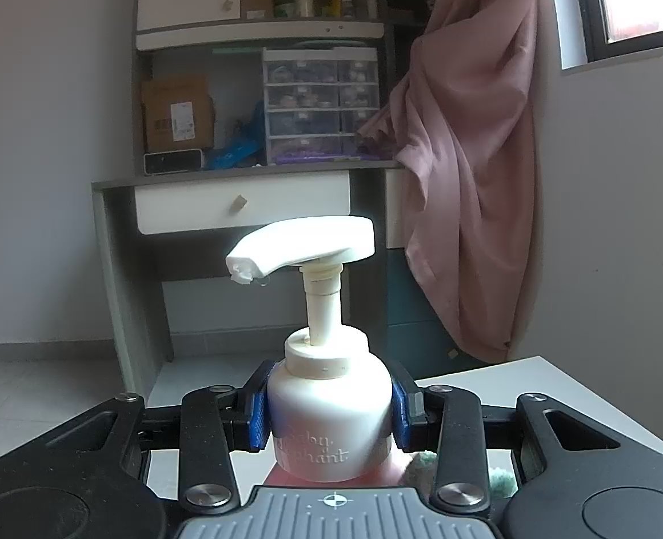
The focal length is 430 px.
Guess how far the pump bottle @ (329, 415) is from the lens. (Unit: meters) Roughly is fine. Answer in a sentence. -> The range from the camera to the pump bottle @ (329, 415) is 0.1 meters.
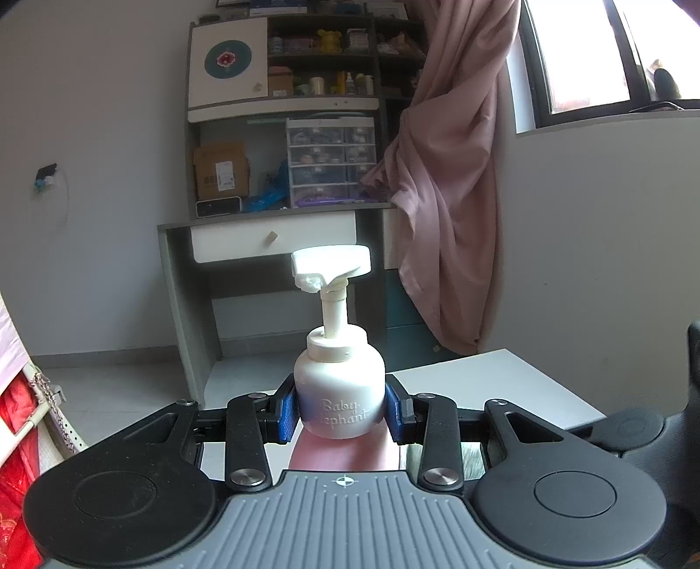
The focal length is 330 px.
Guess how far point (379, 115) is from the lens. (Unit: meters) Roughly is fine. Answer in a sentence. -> The range from the camera to point (379, 115) is 1.5 meters.
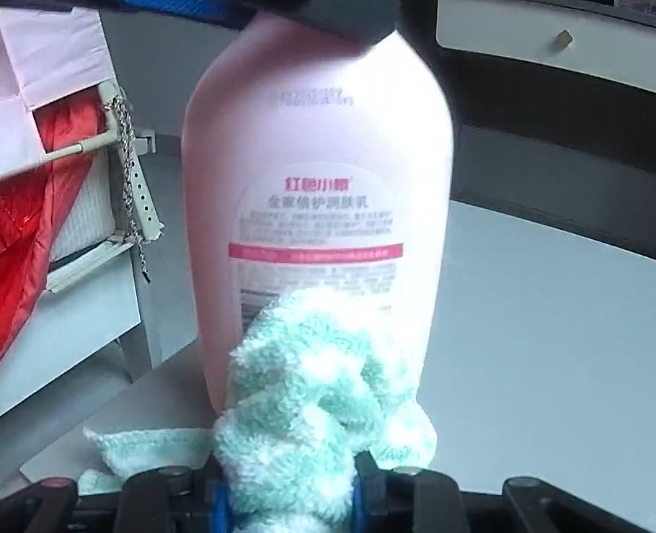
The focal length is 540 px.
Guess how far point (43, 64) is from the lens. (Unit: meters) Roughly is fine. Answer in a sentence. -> The range from the camera to point (43, 64) is 0.6 meters.
